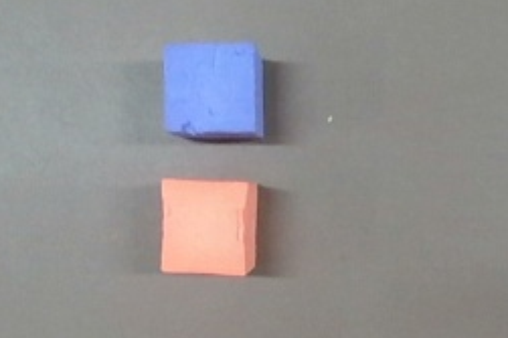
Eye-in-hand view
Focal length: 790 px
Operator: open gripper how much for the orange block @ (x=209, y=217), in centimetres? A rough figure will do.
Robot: 6
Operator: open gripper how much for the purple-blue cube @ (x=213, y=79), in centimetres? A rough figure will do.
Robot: 7
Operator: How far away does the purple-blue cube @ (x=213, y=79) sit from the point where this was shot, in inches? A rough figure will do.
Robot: 21
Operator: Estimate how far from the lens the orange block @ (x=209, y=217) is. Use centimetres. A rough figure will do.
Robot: 53
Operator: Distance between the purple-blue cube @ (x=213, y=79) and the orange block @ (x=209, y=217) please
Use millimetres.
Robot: 92
